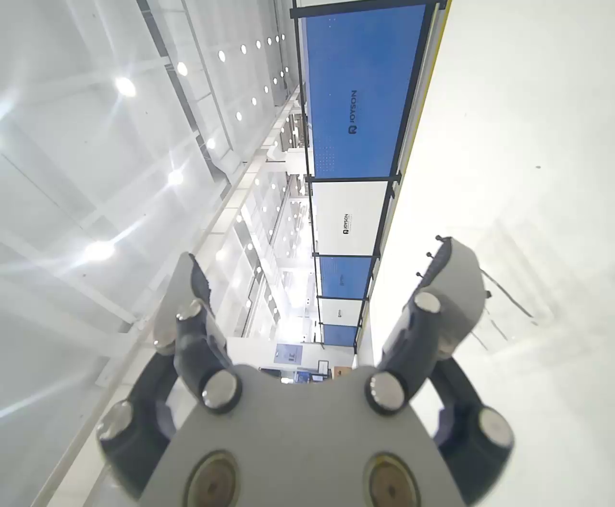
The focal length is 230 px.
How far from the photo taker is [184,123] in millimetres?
3411

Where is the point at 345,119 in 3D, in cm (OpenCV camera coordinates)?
(33.1, -120.8, 214.3)

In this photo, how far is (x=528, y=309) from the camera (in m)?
0.17

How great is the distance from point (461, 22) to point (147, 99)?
3.82 m

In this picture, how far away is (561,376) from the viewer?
0.469ft

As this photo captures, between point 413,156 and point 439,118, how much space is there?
3.96 inches

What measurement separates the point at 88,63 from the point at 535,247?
12.160ft

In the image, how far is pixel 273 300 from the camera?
21.727 feet

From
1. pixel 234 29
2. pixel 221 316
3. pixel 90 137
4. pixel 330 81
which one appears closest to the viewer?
pixel 330 81

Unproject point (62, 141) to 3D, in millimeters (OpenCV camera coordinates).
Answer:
(-2488, -991, 2102)

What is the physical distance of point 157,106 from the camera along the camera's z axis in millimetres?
2961

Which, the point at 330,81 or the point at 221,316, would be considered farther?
the point at 221,316

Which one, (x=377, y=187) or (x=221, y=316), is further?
(x=221, y=316)

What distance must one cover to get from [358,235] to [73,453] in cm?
449.9

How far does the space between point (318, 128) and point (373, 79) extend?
0.64 m

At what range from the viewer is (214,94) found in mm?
3916

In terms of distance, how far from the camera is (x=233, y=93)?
4399mm

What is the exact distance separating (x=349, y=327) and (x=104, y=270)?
432.9cm

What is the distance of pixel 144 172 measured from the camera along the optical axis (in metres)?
2.94

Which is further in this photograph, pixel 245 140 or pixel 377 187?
pixel 245 140

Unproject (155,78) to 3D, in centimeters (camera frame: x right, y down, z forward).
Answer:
(-211.8, -220.0, 288.5)

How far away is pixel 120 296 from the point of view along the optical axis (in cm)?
293.5

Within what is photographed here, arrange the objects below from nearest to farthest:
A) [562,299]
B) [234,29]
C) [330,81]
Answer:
[562,299]
[330,81]
[234,29]
